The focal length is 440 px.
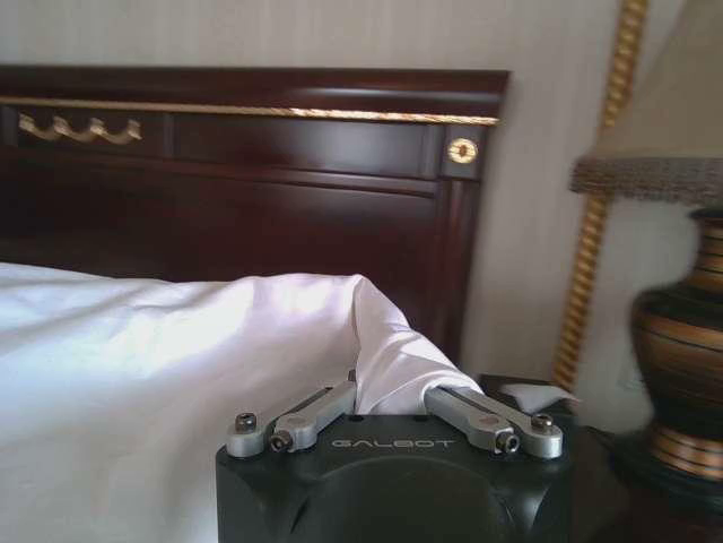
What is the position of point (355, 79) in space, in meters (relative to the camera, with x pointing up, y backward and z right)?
(0.333, -0.754, -0.002)

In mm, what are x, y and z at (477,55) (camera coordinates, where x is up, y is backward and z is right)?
(451, -907, 248)

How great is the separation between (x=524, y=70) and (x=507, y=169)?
19.6 cm

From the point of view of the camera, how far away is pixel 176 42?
42.17 inches

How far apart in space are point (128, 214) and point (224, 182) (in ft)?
0.835

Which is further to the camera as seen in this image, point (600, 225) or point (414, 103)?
point (600, 225)

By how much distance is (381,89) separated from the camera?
0.742 meters

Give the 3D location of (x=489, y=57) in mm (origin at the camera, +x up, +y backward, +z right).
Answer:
(445, -900, 272)

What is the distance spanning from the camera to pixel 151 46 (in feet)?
3.593

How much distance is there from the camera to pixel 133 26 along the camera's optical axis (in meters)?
1.098

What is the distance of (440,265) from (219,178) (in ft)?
1.532

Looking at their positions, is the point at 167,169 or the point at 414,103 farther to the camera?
the point at 167,169

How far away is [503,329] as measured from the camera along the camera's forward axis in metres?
1.002

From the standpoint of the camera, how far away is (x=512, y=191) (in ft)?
3.082

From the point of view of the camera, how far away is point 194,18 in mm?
1050

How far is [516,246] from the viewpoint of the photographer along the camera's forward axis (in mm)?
959

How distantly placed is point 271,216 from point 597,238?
660 mm

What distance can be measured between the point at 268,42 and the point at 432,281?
0.669m

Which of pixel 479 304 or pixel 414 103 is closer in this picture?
pixel 414 103

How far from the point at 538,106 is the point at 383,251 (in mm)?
441

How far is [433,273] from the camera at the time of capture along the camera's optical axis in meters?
0.830
